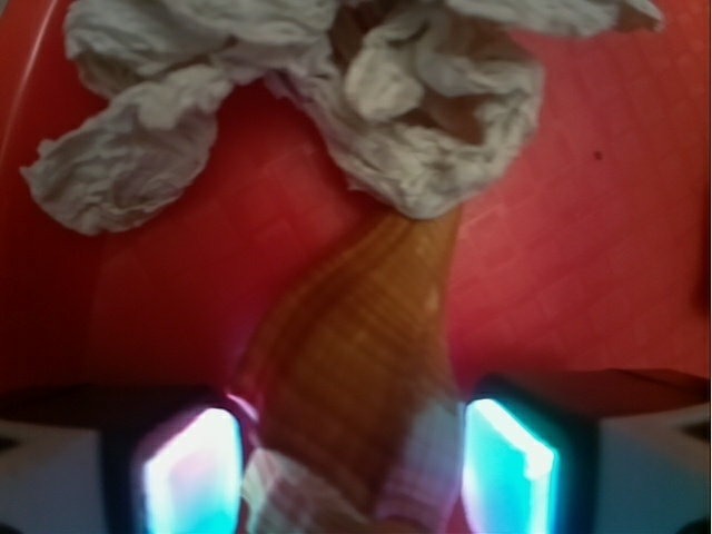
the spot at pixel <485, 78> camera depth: 0.047 m.
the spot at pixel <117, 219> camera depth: 0.061 m.
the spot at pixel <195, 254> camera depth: 0.069 m.
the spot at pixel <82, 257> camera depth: 0.065 m.
